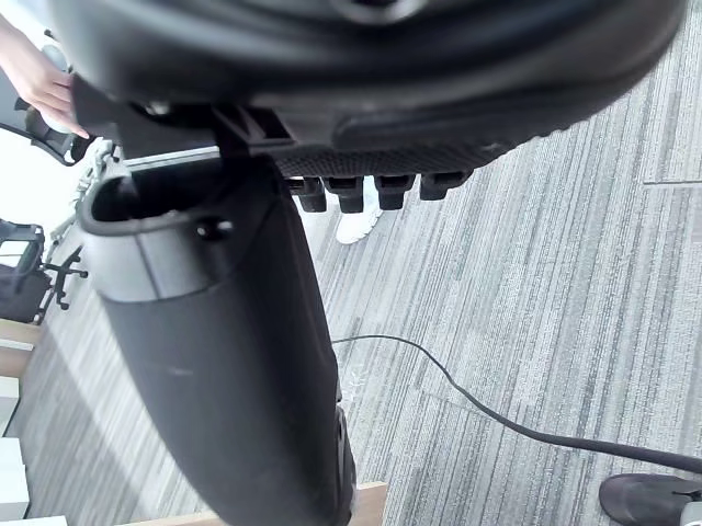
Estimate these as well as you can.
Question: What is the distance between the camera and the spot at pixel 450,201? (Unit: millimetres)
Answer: 824 millimetres

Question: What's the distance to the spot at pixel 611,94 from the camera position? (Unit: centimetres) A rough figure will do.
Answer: 5 centimetres

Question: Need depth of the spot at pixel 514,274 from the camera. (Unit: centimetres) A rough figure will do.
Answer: 67 centimetres

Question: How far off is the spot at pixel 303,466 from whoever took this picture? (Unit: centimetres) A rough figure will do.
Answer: 7 centimetres

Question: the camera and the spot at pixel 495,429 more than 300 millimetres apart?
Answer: yep

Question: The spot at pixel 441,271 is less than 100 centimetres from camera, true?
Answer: yep

